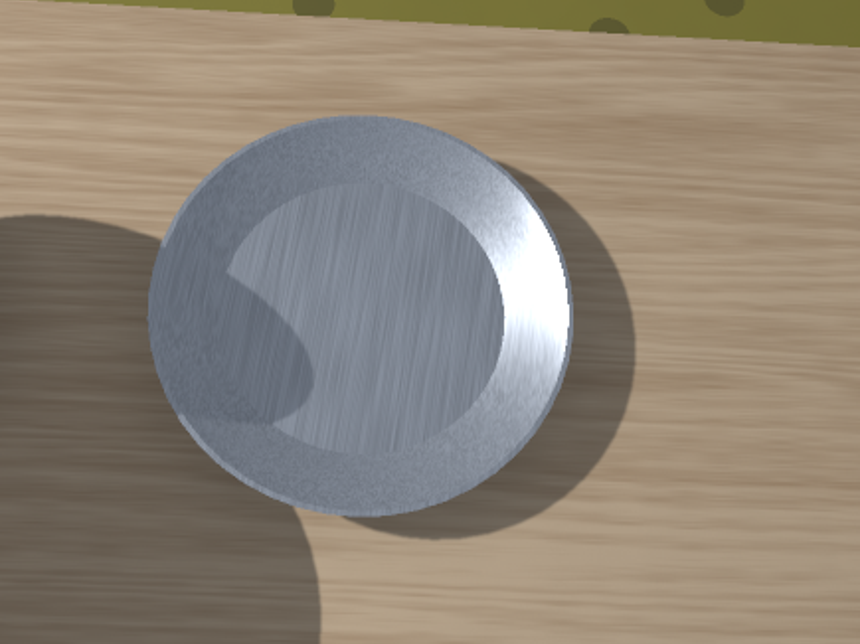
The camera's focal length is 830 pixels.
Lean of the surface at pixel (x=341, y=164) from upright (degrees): 62°
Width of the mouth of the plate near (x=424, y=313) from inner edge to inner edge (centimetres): 15.2 cm
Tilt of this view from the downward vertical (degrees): 19°
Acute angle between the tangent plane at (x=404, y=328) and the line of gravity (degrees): 90°
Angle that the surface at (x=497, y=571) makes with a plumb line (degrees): 90°
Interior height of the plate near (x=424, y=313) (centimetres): 1.2 cm
